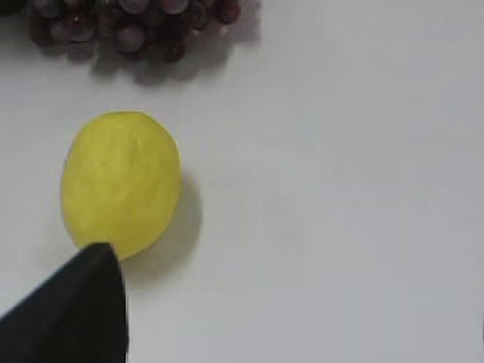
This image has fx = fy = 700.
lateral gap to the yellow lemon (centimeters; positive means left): +8.6
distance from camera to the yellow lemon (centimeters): 33.2
